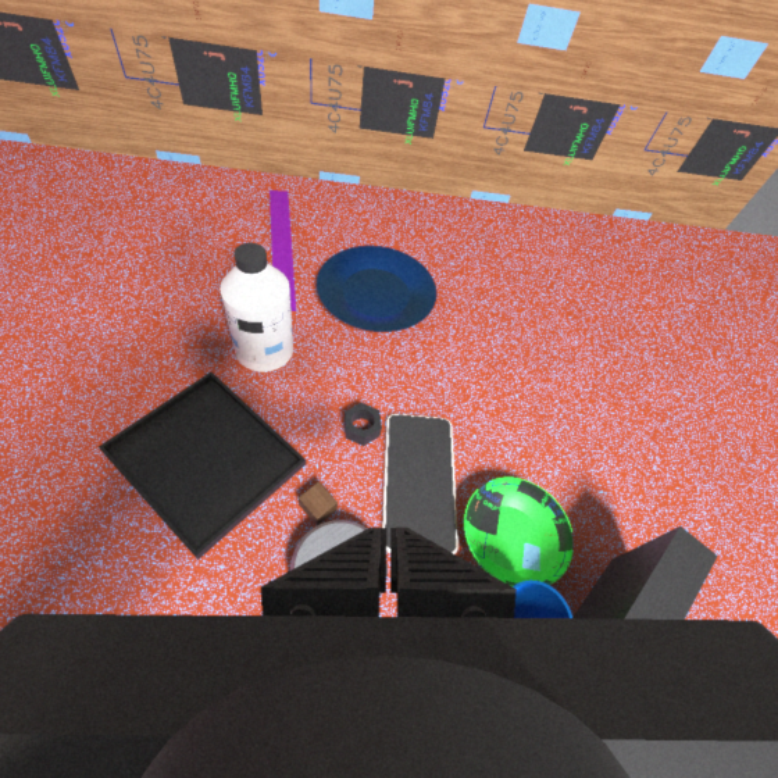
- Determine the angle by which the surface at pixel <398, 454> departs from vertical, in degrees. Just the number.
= 90
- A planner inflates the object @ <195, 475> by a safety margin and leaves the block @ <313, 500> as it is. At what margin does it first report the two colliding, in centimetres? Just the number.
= 3
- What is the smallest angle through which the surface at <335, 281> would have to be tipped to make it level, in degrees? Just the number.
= 21
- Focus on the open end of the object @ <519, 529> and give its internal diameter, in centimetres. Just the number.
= 11
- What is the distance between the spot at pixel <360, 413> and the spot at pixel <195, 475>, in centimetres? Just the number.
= 18
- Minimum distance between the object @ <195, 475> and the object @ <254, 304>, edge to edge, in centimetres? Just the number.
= 3
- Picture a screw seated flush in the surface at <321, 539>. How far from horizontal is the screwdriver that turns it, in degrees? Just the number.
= 90
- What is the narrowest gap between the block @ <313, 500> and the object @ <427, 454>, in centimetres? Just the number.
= 5
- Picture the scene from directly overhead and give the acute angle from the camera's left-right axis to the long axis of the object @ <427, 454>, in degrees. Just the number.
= 88
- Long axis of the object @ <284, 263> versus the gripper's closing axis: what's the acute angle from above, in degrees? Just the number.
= 80
